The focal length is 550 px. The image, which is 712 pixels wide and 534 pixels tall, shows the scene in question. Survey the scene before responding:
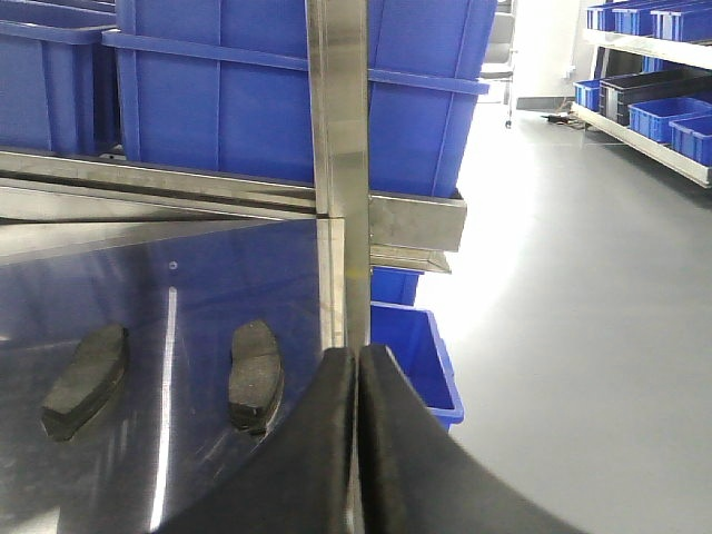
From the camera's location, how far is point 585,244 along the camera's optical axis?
7.285 feet

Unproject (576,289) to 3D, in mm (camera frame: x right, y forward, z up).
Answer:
(771, 1920, -141)

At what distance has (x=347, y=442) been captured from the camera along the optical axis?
0.091 meters

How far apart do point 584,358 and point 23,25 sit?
60.49 inches

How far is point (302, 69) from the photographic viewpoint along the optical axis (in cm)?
66.5

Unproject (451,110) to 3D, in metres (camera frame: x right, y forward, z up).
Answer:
(0.121, 0.695, 0.176)

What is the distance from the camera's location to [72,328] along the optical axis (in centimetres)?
43.5

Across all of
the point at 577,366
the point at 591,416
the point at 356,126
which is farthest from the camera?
the point at 577,366

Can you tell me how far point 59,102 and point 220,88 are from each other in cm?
21.1

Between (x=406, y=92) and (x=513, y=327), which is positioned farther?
(x=513, y=327)

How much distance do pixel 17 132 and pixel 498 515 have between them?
32.65 inches

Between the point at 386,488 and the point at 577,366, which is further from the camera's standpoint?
the point at 577,366

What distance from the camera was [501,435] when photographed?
1.344 metres

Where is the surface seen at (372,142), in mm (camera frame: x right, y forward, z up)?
(21, 710, 138)

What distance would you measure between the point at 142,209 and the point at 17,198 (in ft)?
0.548

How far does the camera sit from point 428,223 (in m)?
0.729

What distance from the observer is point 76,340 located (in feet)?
1.380

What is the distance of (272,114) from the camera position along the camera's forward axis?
27.20 inches

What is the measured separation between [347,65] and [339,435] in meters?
0.532

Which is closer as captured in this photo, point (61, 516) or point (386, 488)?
point (386, 488)

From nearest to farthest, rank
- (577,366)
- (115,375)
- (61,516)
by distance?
(61,516), (115,375), (577,366)

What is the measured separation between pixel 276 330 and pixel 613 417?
1251mm

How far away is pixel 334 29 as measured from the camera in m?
0.555
